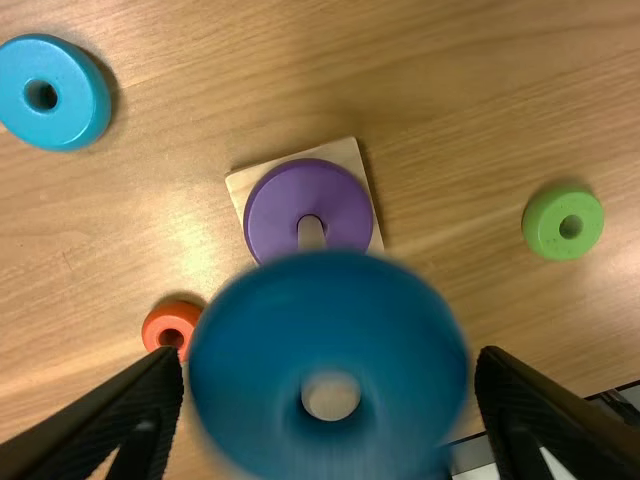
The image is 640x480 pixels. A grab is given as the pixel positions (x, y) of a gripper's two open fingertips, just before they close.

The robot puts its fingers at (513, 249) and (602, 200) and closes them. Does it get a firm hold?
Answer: Yes

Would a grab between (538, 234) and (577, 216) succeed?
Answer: No

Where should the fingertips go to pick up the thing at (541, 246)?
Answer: [[532, 267], [581, 172]]

